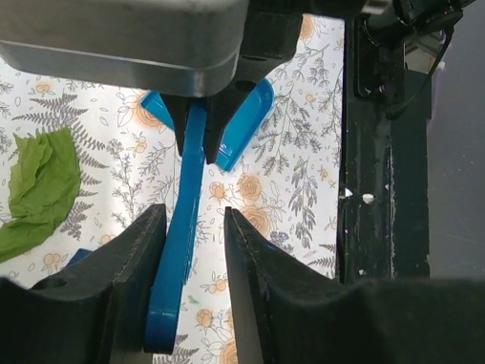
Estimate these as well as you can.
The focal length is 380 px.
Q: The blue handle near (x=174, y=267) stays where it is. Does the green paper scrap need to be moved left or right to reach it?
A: Right
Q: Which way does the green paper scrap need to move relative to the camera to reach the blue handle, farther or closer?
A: Closer
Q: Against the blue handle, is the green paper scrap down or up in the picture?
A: Up
